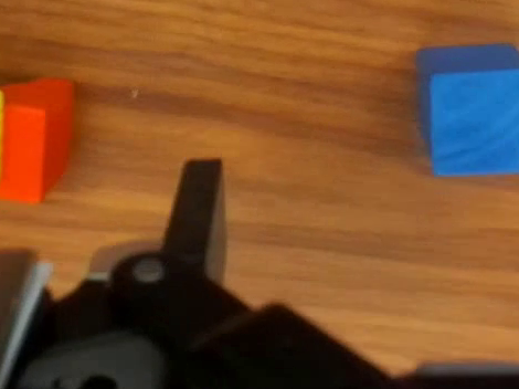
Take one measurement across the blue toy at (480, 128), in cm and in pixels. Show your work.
Actual size ≈ 3.8 cm
Edge pixels: (477, 46), (482, 176)
Size in pixels = √((482 - 477)² + (176 - 46)²) = 130 px
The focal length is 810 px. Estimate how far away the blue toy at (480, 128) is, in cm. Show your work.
Distance = focal length · actual size / size in pixels = 810 · 3.8 / 130 = 23.7 cm
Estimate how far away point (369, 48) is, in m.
0.25
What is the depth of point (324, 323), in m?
0.28
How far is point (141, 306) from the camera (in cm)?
10.6
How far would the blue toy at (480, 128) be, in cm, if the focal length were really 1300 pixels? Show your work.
Distance = focal length · actual size / size in pixels = 1300 · 3.8 / 130 = 38.0 cm
